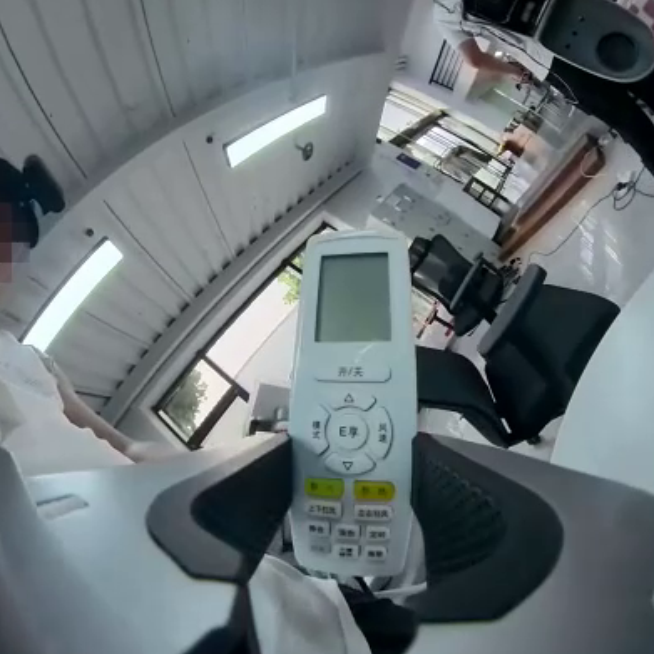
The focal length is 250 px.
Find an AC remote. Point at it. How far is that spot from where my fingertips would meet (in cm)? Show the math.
Where the fingertips would meet: at (339, 427), depth ≈ 10.7 cm
AC remote: at (352, 377), depth ≈ 9.9 cm
Forward = object depth − fingertip depth = 9.9 − 10.7 = -0.8 cm
Right of the fingertips ≈ 0.6 cm
Down from the fingertips ≈ -2.6 cm
Distance = √(forward² + right² + down²) = √((-0.8)² + 0.6² + (-2.6)²) = 2.8 cm
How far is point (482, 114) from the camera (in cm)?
470.2
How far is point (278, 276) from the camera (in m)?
3.466
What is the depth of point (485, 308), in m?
1.033
